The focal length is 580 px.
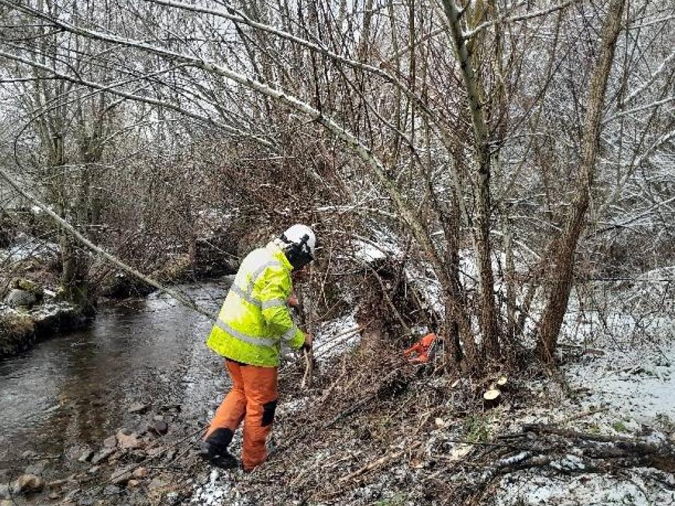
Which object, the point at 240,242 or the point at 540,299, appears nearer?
the point at 540,299

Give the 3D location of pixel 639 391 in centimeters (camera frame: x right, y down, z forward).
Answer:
(196, 90, 378)

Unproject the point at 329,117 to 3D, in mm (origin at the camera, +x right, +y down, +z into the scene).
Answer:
(-60, -1037, 4477)

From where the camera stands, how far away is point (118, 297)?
16001 millimetres

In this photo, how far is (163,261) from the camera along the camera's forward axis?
14697 millimetres

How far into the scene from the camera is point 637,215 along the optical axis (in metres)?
5.89

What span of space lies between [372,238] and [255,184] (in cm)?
190

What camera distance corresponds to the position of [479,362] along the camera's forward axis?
4.59 meters

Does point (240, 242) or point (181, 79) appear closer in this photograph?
point (181, 79)

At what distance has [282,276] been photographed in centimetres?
443

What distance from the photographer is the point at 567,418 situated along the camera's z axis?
12.3ft

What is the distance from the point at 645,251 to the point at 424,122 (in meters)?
2.95

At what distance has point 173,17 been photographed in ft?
24.7

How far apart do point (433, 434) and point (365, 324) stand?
2374 millimetres

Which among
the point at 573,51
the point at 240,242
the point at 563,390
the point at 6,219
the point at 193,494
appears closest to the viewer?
the point at 563,390

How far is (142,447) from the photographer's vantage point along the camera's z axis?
632 centimetres

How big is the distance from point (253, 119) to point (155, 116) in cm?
504

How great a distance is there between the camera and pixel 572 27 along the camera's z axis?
220 inches

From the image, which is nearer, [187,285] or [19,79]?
[19,79]

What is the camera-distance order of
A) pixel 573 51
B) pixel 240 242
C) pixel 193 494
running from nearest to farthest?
pixel 193 494 → pixel 573 51 → pixel 240 242

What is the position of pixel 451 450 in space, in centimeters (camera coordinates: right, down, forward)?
(77, 133, 393)

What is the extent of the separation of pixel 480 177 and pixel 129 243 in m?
10.9

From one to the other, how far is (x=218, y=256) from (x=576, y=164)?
10.0 metres
